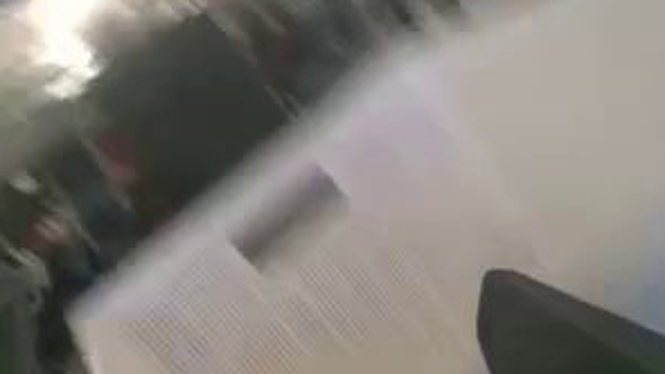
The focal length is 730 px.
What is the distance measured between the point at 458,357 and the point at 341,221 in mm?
117

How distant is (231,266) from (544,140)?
0.216 m

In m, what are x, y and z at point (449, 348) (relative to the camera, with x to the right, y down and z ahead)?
(0.073, 0.104, 0.493)

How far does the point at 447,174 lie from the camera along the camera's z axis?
0.513 m

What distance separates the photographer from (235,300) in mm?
441

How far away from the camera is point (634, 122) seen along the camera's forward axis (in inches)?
17.58

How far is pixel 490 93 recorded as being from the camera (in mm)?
512

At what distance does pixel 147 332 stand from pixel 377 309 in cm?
14.7

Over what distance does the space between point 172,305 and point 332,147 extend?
14.7cm

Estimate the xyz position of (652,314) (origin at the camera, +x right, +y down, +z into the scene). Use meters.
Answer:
(0.194, 0.079, 0.491)

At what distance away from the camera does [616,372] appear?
0.083m

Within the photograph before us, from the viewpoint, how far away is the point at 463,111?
1.719 ft

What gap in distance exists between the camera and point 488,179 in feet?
1.721

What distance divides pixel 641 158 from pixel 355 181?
0.540 feet

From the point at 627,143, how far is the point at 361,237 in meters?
0.163

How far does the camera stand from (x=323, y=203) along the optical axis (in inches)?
18.73

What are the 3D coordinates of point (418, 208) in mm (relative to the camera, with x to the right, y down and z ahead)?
(54, 14, 501)

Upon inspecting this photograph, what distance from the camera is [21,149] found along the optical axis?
14.462ft
